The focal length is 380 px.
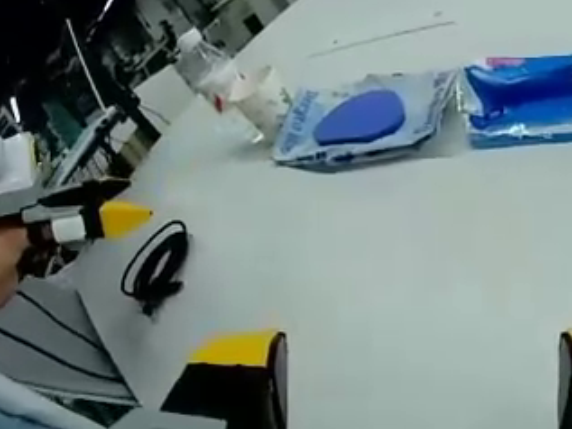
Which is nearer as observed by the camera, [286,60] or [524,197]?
[524,197]

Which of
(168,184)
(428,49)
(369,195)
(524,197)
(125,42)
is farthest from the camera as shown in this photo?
(125,42)

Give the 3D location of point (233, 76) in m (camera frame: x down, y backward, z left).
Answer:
(-0.172, -0.468, 0.075)

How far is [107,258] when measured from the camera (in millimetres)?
656

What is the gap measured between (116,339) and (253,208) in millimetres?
266

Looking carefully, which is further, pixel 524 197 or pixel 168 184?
pixel 168 184

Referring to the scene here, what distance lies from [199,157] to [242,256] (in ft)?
1.03

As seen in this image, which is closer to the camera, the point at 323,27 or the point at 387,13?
the point at 387,13

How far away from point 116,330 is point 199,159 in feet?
1.02

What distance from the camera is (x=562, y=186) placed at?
0.634 ft

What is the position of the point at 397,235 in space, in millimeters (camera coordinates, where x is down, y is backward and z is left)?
(15, -264, -79)

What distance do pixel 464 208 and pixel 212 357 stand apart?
0.668 feet

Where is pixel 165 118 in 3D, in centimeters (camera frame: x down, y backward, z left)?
(-58.1, -234.9, 81.8)

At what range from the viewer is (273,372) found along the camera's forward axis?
9.2 centimetres

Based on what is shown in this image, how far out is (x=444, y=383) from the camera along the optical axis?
0.18 metres

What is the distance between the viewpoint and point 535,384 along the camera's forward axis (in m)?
0.14

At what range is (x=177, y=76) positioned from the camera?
2.37m

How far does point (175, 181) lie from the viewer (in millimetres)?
646

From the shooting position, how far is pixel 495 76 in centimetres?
25.3

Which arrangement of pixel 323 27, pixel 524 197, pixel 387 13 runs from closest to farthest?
pixel 524 197 < pixel 387 13 < pixel 323 27

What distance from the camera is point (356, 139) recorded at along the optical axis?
0.36m

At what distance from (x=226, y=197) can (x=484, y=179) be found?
12.51 inches

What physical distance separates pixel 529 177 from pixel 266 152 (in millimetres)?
334
